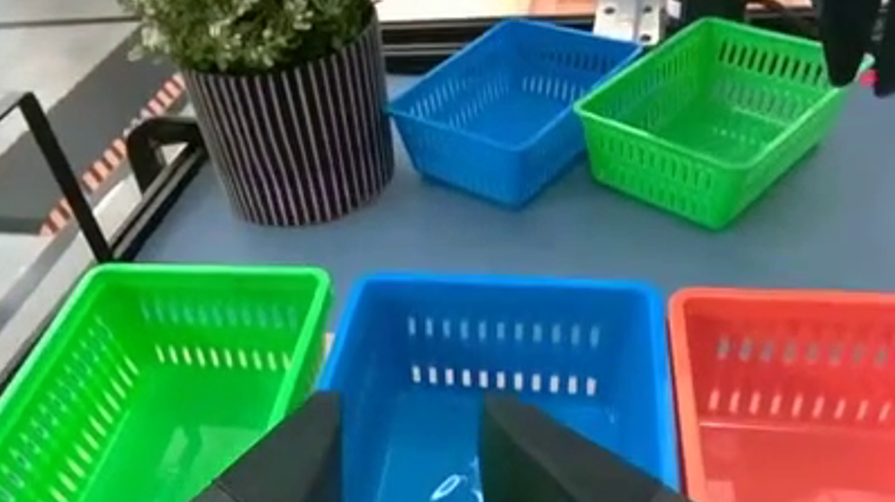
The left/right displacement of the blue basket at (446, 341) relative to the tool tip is 30 millimeters to the right.
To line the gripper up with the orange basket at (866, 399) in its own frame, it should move 178 millimeters to the right and 69 millimeters down.
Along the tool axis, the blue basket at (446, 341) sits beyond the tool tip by 175 millimeters.
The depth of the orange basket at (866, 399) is 261 millimeters.
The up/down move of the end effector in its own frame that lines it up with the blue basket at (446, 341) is 63 millimeters down.
